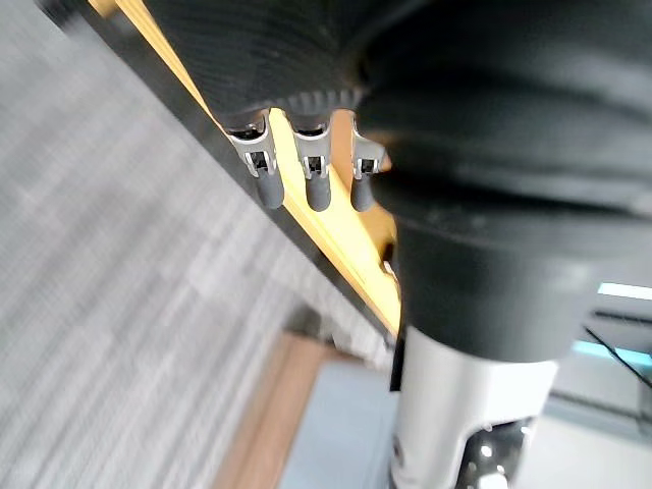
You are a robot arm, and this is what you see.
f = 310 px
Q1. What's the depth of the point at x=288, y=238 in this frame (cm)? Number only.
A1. 99.8

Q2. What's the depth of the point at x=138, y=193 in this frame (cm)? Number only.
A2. 60.3

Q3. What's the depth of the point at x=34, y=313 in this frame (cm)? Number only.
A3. 49.6

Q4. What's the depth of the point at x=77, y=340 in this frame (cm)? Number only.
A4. 55.2

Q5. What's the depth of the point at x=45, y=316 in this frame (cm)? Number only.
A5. 50.9

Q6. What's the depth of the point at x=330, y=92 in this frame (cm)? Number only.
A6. 7.5

